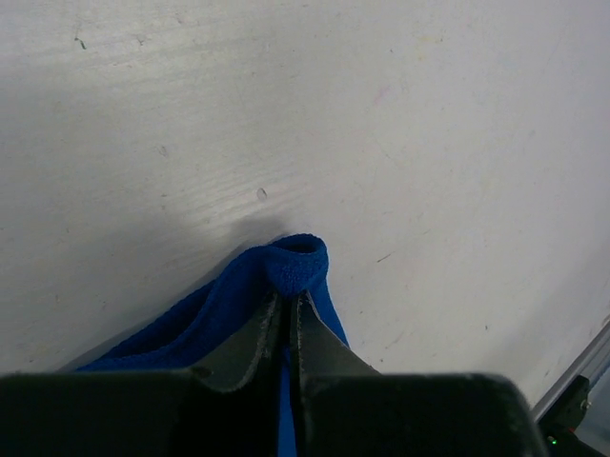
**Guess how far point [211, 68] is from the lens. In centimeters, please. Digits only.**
12.8

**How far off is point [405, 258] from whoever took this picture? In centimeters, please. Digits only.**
21.1

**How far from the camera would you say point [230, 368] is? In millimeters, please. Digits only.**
74

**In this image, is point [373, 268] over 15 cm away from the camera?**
yes

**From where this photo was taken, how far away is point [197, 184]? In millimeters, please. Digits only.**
135

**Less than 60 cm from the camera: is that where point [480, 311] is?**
yes

